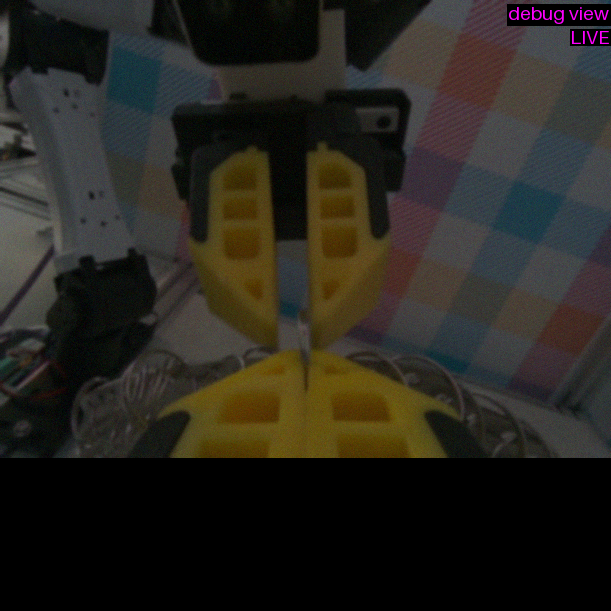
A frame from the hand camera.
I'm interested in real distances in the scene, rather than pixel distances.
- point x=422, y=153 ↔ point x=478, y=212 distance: 6 inches
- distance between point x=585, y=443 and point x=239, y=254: 29 inches
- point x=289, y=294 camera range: 28 inches
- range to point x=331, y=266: 4 inches
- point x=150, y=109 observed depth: 25 inches
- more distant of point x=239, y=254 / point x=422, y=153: point x=422, y=153
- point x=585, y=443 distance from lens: 23 inches
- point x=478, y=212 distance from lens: 25 inches
